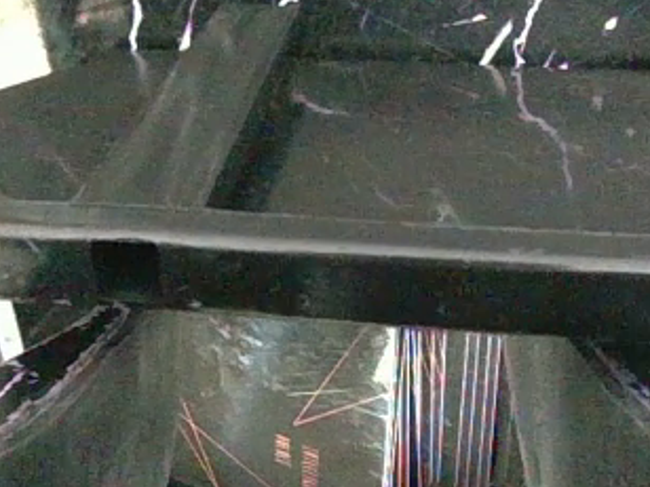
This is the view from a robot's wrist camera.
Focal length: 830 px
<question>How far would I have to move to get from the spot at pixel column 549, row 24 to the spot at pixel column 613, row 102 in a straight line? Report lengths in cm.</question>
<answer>2 centimetres.</answer>
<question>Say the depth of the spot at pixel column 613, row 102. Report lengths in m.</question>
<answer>0.13 metres.</answer>
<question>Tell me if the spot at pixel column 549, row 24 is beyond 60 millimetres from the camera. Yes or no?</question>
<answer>Yes.</answer>
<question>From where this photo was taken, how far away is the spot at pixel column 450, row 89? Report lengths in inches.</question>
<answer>5 inches.</answer>
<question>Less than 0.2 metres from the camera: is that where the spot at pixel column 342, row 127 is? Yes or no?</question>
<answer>Yes.</answer>
